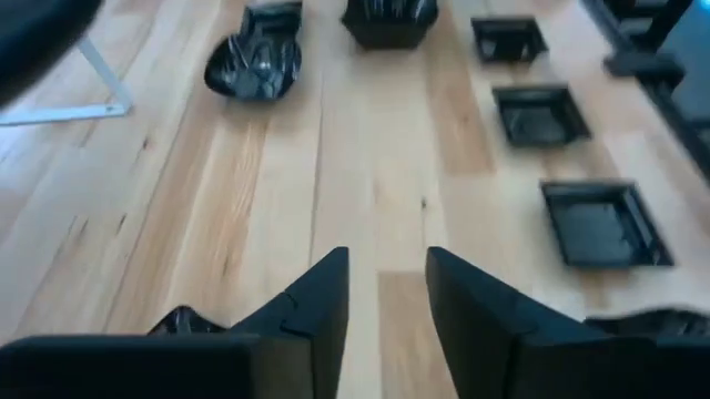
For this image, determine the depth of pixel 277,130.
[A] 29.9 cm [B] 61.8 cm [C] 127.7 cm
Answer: [A] 29.9 cm
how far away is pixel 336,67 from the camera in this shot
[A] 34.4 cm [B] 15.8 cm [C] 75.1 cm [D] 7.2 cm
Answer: [A] 34.4 cm
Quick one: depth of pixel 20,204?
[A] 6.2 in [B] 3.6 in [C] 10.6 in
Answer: [C] 10.6 in
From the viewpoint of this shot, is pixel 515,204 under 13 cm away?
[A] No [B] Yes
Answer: [A] No
